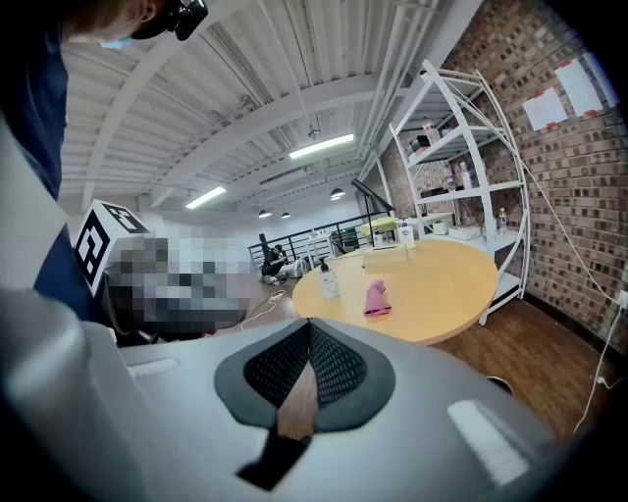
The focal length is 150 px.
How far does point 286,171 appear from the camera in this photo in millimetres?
3751

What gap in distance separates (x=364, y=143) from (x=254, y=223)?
4.437 meters

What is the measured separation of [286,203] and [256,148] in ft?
8.531

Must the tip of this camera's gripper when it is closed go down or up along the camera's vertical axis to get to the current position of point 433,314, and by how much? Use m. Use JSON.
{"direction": "down", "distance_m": 0.123}

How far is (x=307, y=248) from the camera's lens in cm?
333.0

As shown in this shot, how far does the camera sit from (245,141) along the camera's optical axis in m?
1.808

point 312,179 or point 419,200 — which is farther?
point 312,179

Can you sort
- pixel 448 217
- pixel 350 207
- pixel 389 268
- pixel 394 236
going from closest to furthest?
pixel 389 268
pixel 448 217
pixel 394 236
pixel 350 207

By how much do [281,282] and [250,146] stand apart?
2880mm

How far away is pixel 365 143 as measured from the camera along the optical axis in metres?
2.909

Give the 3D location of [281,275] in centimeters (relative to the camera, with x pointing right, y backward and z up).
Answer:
(-74.3, -349.0, -70.2)

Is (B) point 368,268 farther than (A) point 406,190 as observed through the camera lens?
No

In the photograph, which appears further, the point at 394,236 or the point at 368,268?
the point at 394,236

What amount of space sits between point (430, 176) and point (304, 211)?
3.959 m

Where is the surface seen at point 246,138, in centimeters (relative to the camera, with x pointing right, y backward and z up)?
(-93.3, -175.1, 154.0)

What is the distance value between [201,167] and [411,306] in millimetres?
3043

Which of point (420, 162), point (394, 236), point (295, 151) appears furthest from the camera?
point (394, 236)

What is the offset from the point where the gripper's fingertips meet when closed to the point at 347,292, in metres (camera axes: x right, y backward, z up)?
(0.150, -0.460, -0.133)

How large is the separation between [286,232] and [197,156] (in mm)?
3689

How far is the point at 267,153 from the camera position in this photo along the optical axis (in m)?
2.901

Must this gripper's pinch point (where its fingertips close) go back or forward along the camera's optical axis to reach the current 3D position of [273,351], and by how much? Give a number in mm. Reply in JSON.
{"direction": "back", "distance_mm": 40}

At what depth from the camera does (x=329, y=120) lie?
220.3 centimetres

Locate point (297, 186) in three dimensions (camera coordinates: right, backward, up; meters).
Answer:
(-0.467, -4.694, 1.963)

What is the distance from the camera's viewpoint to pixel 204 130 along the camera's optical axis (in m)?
1.565

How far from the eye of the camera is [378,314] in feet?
1.235

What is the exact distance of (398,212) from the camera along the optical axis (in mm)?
3125

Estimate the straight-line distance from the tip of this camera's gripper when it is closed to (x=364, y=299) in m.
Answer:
0.444
